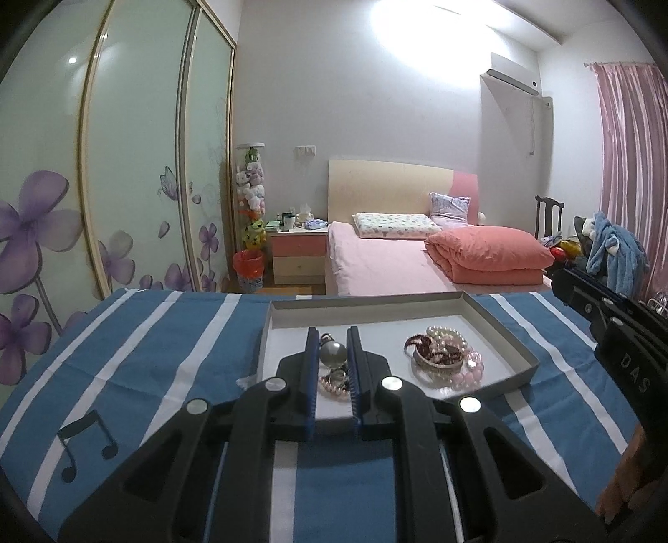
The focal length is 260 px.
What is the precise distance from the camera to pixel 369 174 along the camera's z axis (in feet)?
6.877

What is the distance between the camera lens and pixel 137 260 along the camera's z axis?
3.027 ft

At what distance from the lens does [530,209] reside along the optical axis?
2314 millimetres

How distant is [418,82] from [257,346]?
8.444 feet

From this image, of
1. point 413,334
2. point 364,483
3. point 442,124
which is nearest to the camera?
point 364,483

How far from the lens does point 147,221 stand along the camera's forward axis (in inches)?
39.22

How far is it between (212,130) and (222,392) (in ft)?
6.494

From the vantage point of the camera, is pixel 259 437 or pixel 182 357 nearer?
pixel 259 437

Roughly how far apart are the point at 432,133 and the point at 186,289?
7.854ft

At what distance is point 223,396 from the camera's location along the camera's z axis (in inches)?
9.32

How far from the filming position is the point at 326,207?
2.248 metres

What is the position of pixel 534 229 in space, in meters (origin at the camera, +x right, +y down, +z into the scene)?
(2.449, -0.521, 2.403)

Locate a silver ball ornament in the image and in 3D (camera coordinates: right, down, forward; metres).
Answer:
(333,353), at (0.000, 0.039, 0.118)

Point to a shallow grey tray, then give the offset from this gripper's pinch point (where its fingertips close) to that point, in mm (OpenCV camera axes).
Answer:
[497, 326], offset (242, 45, 188)

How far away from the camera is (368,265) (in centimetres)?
140.5

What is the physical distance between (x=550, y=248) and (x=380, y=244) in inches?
64.50

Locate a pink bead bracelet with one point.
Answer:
[332,383]

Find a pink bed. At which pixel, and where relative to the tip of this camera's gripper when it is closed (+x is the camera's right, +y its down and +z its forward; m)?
[388, 259], offset (0.326, -0.112, 1.368)

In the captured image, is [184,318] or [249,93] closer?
[184,318]

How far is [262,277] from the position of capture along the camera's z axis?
7.144ft

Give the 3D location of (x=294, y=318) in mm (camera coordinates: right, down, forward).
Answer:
(-57, 68, 369)

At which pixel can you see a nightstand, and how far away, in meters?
(297,255), 2.038 meters
